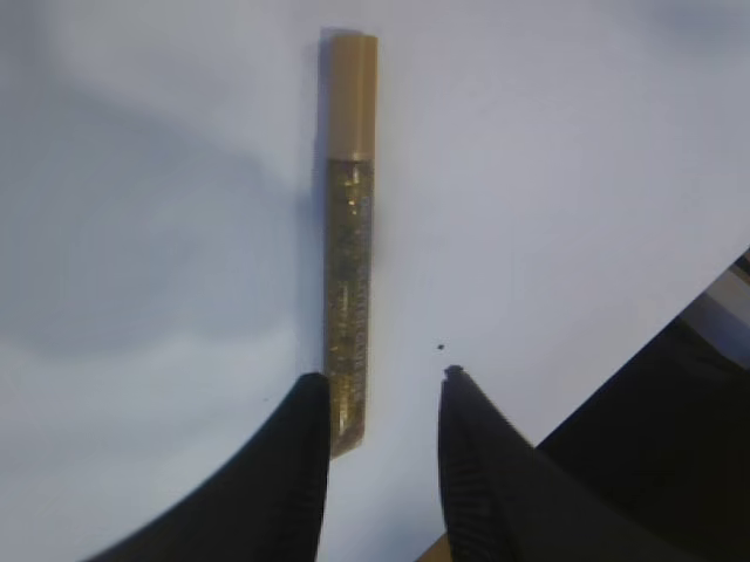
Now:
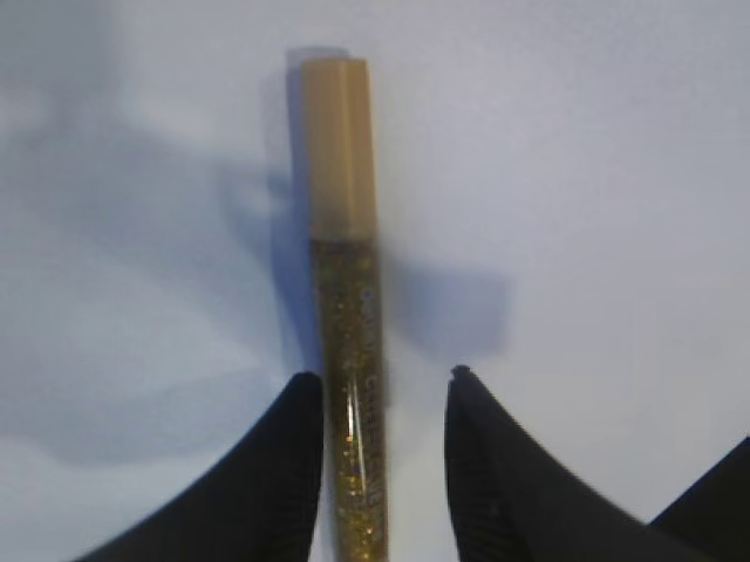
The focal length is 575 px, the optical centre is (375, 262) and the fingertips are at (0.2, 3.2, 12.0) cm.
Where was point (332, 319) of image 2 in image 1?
[338, 218]
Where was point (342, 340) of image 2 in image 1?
[344, 234]
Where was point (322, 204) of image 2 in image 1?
[338, 134]
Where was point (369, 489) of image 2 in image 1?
[355, 357]
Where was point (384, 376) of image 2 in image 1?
[371, 265]
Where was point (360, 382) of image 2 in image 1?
[354, 272]
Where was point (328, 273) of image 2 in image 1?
[339, 182]
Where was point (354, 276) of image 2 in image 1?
[357, 187]
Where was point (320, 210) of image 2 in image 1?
[336, 138]
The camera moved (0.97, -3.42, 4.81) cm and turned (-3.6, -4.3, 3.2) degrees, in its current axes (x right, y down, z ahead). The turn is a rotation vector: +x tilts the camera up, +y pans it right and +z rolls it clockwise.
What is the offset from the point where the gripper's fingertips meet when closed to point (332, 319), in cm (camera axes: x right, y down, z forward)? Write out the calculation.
Match in image 1: (338, 218)
Lens distortion: small
Without the rotation = (338, 218) rotated by (3.6, 4.3, -3.2) degrees = (378, 183)
Shift in y = 183 − 319 = -136 px
Pixels from centre = 183 − 262 = -79 px
Depth = (focal length × move down − pixels from centre × move ahead) / shift = (575 × (-3.42) − (-79) × 4.81) / (-136) = (-1966.5 − (-379.99)) / (-136) = -1586.51 / (-136) = 11.7 cm
Right of the camera = (x − centre x) × depth / focal length = (332 − 375) × 11.7 / 575 = -0.9 cm
Down from the camera = (y − centre y) × depth / focal length = (319 − 262) × 11.7 / 575 = 1.2 cm
From the fingertips = (right, down, depth) − fingertips = (-0.9, 1.2, 11.7) − (0.2, 3.2, 12.0) = (-1.1, -2.0, -0.3) cm
Would closing now pinch that exact spot? no
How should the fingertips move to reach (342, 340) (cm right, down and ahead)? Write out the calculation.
Match in image 1: (344, 234)
Lens distortion: small
Without the rotation = (344, 234) rotated by (3.6, 4.3, -3.2) degrees = (385, 198)
Shift in y = 198 − 340 = -142 px
Pixels from centre = 198 − 262 = -64 px
Depth = (focal length × move down − pixels from centre × move ahead) / shift = (575 × (-3.42) − (-64) × 4.81) / (-142) = (-1966.5 − (-307.84)) / (-142) = -1658.66 / (-142) = 11.7 cm
Right of the camera = (x − centre x) × depth / focal length = (342 − 375) × 11.7 / 575 = -0.7 cm
Down from the camera = (y − centre y) × depth / focal length = (340 − 262) × 11.7 / 575 = 1.6 cm
From the fingertips = (right, down, depth) − fingertips = (-0.7, 1.6, 11.7) − (0.2, 3.2, 12.0) = (-0.9, -1.6, -0.3) cm
Would closing now pinch that exact spot? maybe
